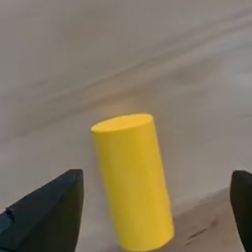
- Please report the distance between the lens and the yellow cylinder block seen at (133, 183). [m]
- Around 0.149 metres
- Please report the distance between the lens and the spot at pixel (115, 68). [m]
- Around 0.164 metres
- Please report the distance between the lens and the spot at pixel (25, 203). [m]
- Around 0.079 metres
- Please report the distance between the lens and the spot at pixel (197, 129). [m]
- Around 0.173 metres
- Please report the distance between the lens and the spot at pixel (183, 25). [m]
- Around 0.162 metres
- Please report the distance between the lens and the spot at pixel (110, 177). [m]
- Around 0.152 metres
